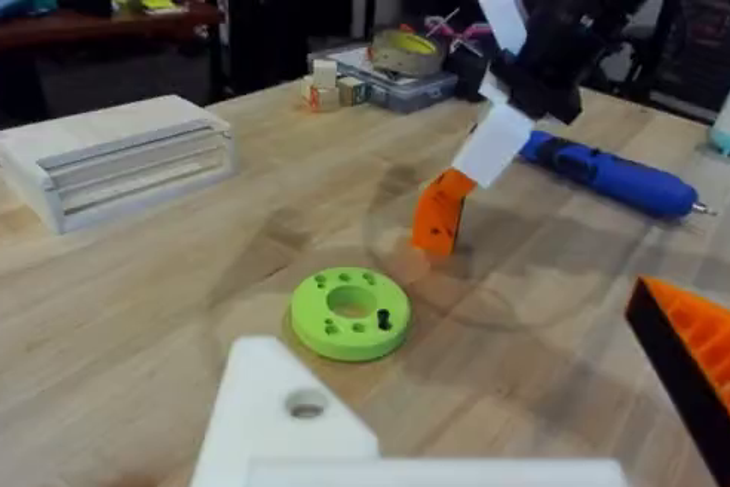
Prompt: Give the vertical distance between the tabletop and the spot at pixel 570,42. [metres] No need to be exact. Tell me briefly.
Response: Its height is 0.20 m.

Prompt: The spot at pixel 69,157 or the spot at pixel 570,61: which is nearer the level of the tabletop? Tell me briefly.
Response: The spot at pixel 69,157 is lower.

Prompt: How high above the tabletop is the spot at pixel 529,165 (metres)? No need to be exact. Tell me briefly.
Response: It's 0.00 m up.

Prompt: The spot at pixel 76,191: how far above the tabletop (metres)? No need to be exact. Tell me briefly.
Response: It's 0.02 m up.

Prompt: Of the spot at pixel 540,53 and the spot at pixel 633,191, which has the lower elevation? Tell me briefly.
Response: The spot at pixel 633,191 is lower.

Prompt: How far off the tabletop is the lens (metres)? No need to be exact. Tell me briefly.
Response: The camera is at 0.28 m.

